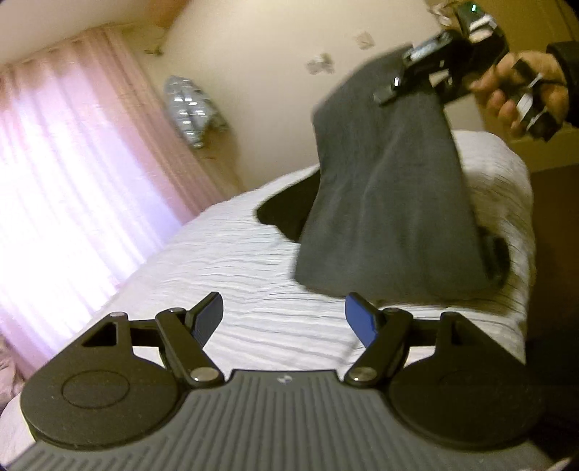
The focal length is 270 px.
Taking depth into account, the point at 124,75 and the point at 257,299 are 8 feet apart.
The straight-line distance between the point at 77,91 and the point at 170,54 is 3 feet.
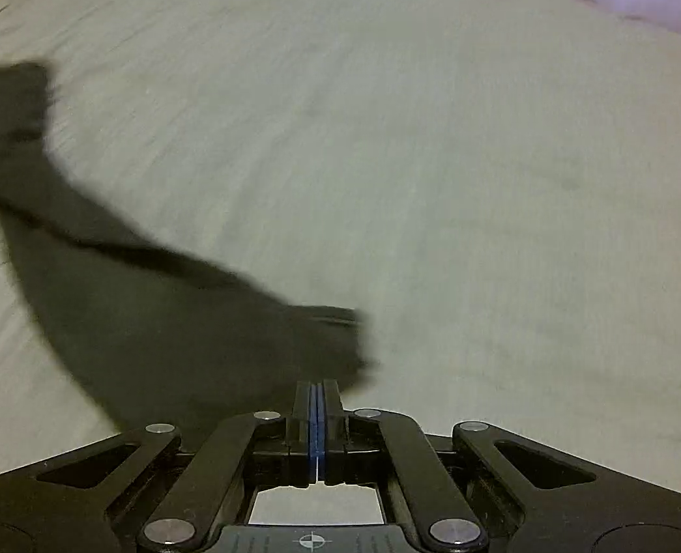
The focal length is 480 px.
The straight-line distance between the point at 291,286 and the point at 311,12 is 2 feet.
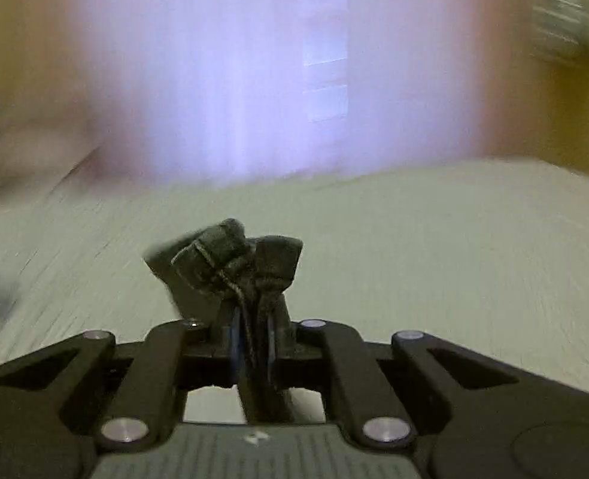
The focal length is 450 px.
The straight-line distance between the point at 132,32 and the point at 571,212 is 6 feet.
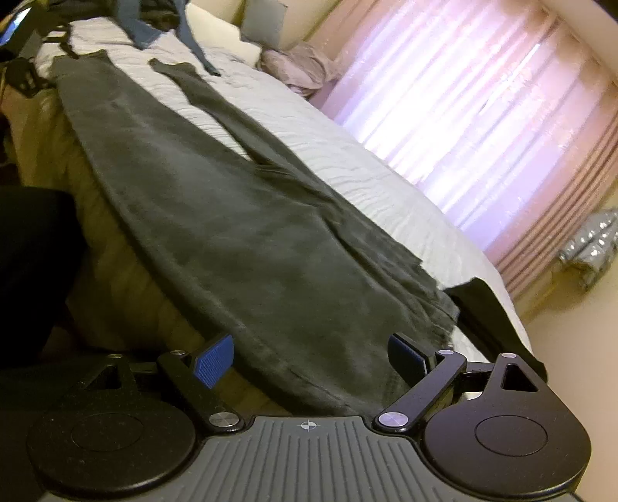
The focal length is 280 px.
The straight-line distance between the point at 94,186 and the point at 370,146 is 7 feet.
